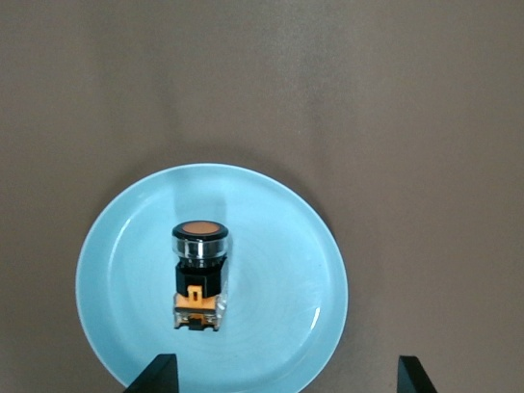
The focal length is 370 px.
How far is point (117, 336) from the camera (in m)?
0.271
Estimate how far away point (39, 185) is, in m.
0.255
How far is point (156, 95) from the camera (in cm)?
24.7
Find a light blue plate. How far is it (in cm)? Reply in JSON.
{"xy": [276, 339], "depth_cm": 28.2}
